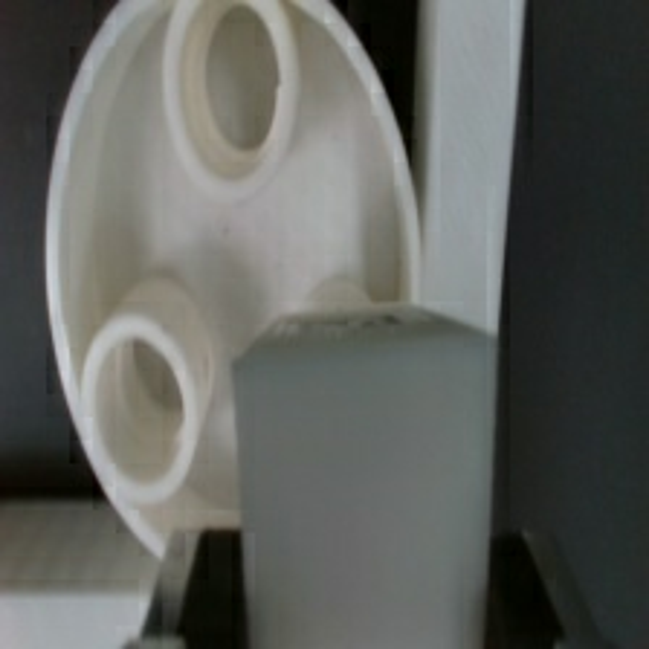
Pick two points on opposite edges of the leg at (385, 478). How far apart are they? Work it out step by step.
Real size ≈ 3.9 cm
Edges: (241, 478), (491, 478)
Apparent size = 491 - 241 = 250 px
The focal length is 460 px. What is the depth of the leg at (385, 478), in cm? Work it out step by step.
Distance from the camera = focal length * real size / apparent size = 460 * 3.9 / 250 = 7.2 cm
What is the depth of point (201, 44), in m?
0.129
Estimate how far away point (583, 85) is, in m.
0.139
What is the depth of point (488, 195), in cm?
11.6
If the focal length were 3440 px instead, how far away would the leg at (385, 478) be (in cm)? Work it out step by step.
Distance from the camera = focal length * real size / apparent size = 3440 * 3.9 / 250 = 53.7 cm
